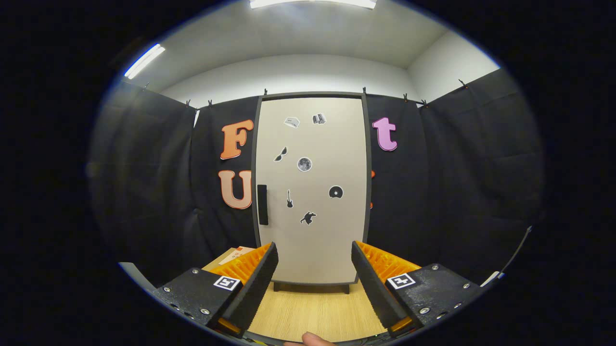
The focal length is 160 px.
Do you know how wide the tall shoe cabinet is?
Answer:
That'd be about 34.6 centimetres.
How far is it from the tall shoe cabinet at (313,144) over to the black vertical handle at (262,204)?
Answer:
~25.4 centimetres
